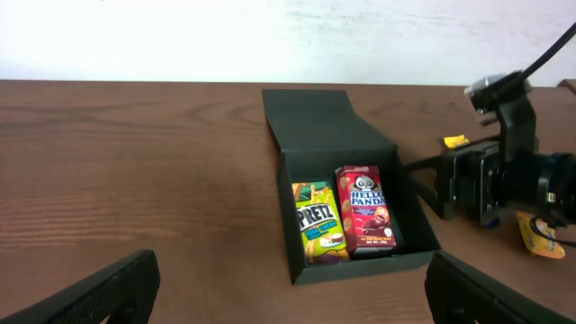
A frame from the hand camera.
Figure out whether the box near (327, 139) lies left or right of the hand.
right

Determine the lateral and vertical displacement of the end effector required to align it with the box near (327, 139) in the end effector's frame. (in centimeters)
right 6 centimeters / down 12 centimeters

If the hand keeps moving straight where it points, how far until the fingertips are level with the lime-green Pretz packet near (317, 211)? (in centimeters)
approx. 30 centimeters

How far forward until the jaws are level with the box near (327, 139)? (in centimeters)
approx. 41 centimeters

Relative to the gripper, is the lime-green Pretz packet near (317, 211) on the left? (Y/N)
N

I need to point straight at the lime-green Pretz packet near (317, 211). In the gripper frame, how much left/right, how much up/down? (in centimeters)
right 4 centimeters / down 19 centimeters

